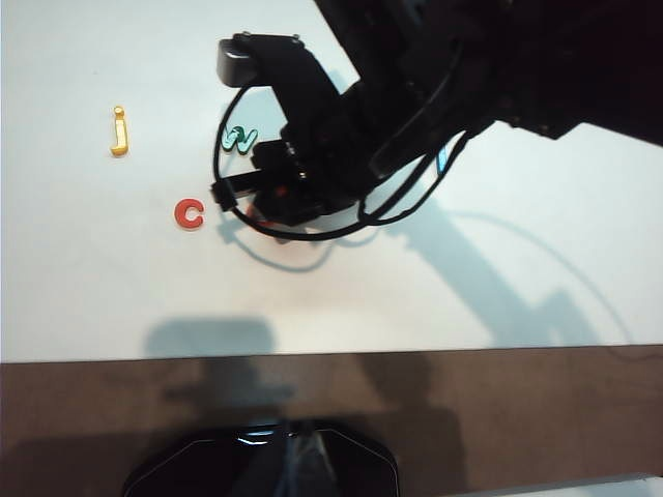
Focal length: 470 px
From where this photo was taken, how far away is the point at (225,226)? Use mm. Roughly 387 mm
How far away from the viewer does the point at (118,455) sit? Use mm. Roughly 1024 mm
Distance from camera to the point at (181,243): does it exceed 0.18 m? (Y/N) Y
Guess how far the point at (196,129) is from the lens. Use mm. Roughly 403 mm
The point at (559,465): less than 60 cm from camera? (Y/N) N
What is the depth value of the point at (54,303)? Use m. Roughly 0.353 m
